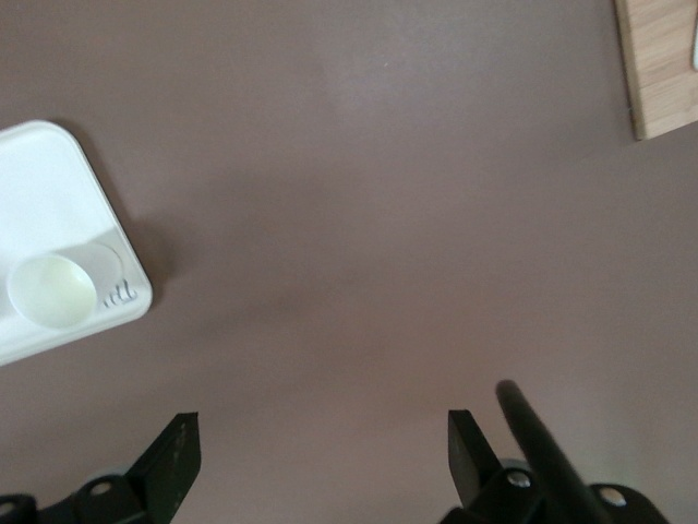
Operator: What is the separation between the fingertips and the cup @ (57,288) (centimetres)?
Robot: 36.6 cm
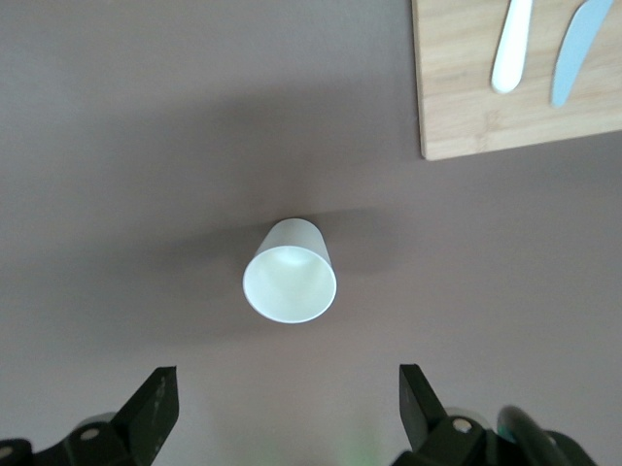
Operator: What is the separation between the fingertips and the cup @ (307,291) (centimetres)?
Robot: 19.7 cm
